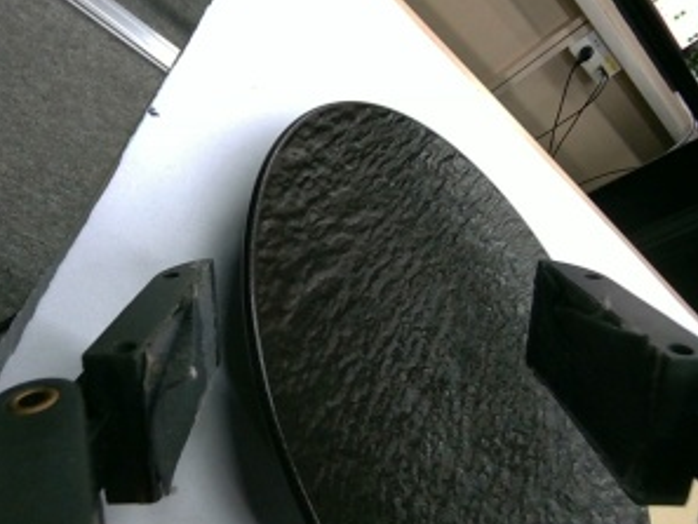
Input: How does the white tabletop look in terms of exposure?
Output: Very bright, overexposed in places
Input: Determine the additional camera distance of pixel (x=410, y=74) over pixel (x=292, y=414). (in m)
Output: roughly 0.191m
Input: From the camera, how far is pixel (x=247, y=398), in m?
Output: roughly 0.130m
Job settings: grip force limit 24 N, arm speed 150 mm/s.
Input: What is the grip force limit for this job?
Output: The grip force limit is 24 N.
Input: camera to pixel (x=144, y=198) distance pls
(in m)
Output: roughly 0.134m
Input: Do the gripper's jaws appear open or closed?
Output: Open, spread wide apart
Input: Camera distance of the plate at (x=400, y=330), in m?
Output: roughly 0.175m
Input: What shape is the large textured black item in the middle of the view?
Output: Oval with a smooth rim
